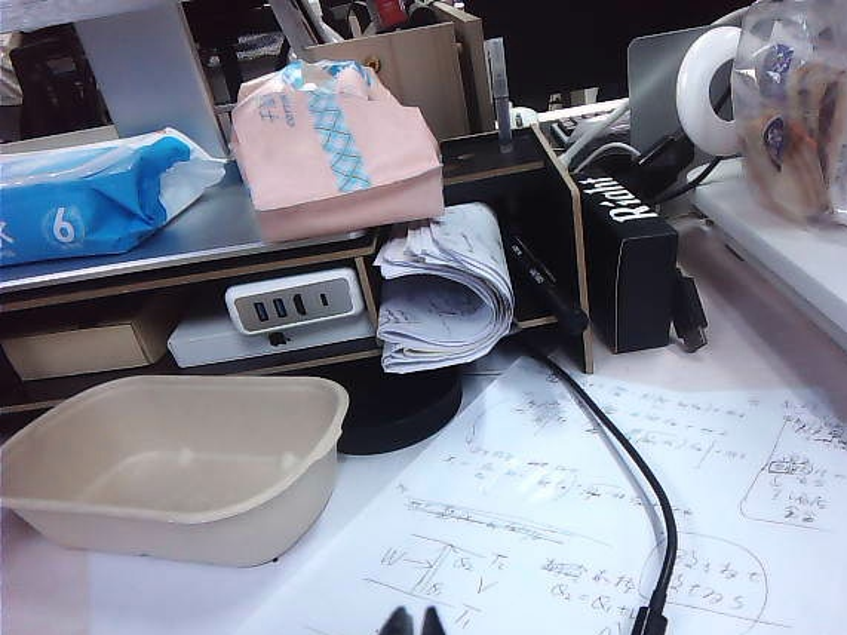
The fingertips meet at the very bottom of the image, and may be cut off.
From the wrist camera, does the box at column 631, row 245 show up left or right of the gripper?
right
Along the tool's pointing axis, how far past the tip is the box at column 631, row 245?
32.5cm
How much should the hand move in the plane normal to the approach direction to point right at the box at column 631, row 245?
right: 9.2cm / down: 7.7cm
